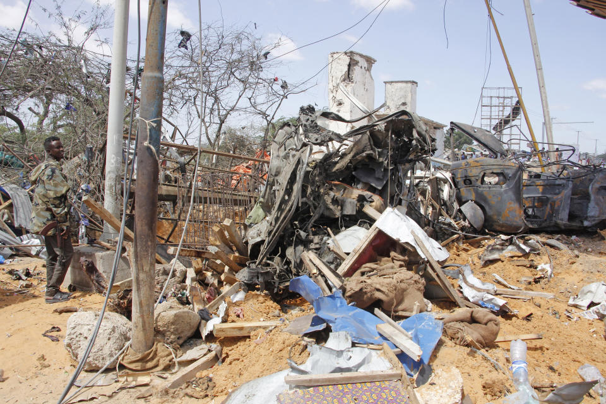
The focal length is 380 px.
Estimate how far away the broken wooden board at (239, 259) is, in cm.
561.3
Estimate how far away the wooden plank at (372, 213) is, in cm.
614.8
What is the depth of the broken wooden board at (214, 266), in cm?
544.1
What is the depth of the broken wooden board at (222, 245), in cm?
560.2
